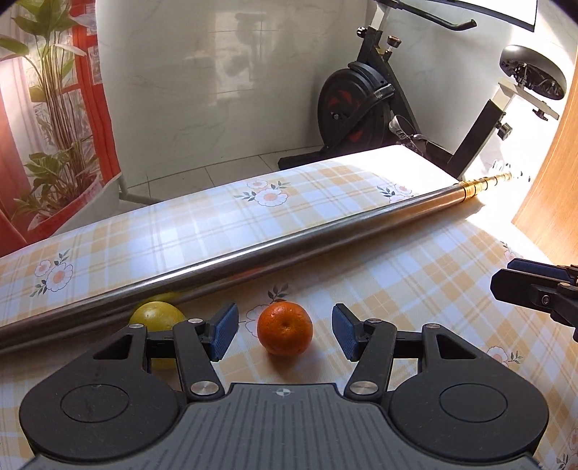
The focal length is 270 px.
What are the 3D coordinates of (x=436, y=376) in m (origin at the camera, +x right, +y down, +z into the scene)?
(0.041, 0.036, 0.059)

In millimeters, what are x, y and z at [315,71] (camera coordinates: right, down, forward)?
(161, -903, 1190)

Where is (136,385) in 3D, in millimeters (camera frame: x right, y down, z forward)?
(-39, 36, 56)

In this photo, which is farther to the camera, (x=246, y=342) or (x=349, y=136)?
(x=349, y=136)

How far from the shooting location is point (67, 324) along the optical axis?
16.1cm

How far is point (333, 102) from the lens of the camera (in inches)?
44.30

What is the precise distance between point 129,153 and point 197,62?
0.513 metres

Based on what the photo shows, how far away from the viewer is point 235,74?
105.6cm

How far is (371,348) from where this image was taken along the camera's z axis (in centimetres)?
8.0

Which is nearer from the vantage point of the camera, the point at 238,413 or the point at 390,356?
the point at 238,413

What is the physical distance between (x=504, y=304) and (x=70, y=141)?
108.8 cm

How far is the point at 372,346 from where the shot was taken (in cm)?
8.2

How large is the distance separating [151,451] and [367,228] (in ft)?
0.828

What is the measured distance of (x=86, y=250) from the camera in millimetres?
241

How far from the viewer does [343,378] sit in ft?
0.560

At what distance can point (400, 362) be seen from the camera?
0.174 meters

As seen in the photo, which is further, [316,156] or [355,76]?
[316,156]

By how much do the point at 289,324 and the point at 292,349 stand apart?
0.018 meters

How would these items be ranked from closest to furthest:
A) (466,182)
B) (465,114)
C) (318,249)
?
(318,249) → (466,182) → (465,114)

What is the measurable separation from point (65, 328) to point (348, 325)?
0.714ft

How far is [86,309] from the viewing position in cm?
16.6

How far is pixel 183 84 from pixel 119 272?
1.083 meters

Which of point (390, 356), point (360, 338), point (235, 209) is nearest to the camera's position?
point (390, 356)
